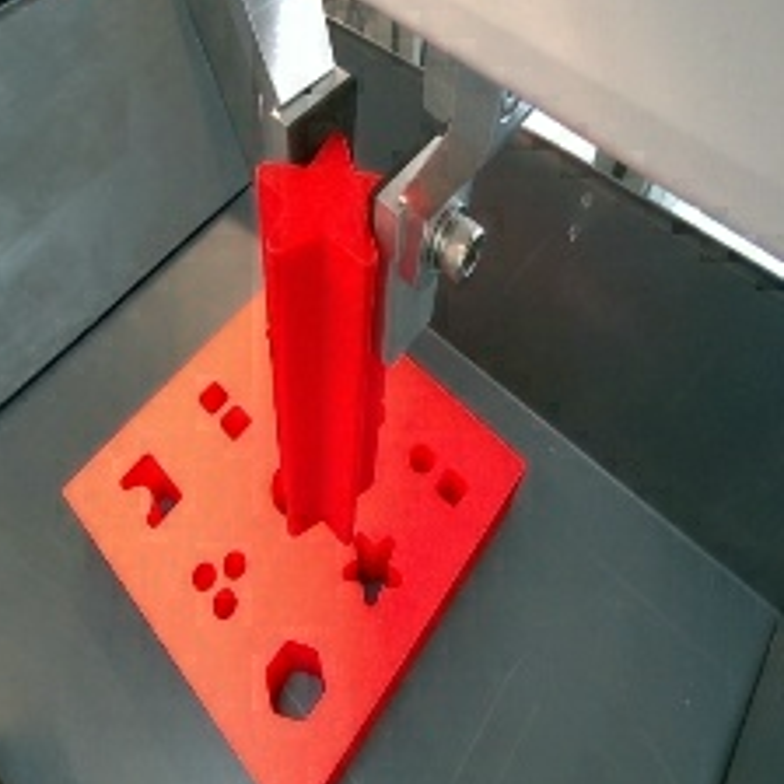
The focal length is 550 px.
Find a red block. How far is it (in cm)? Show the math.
Location: (183, 505)
Endpoints: (156, 396), (414, 653)
Apparent span = √((414 − 156)² + (653 − 396)²) = 364 px
Actual span ≈ 22.8 cm
Distance from the camera = focal length × actual span / apparent span = 550 × 22.8 / 364 = 34.5 cm
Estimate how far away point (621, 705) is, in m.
0.35
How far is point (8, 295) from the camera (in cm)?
45.8
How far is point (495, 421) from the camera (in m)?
0.45
